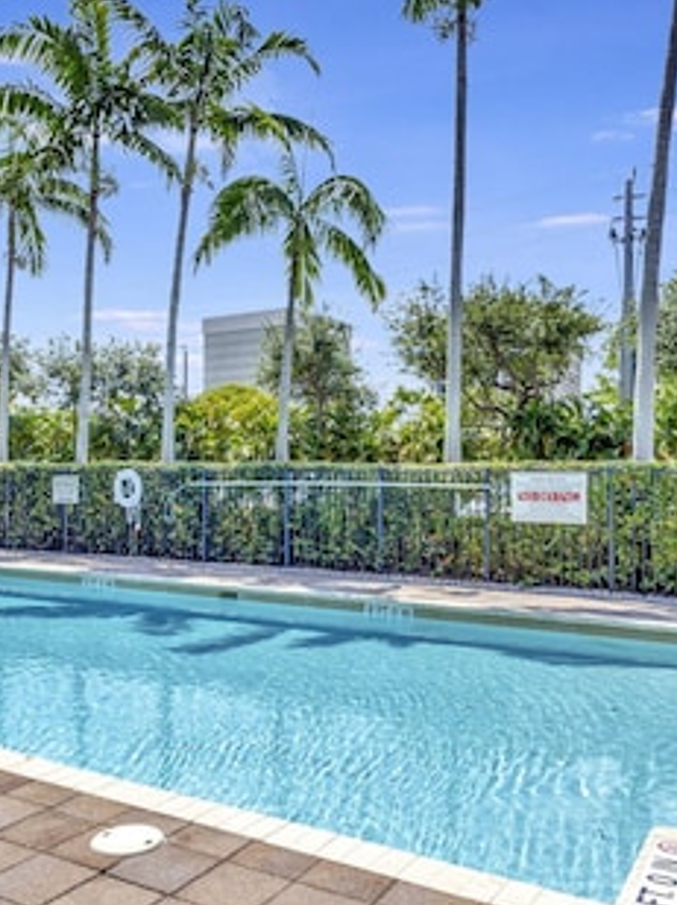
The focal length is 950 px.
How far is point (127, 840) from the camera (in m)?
3.64
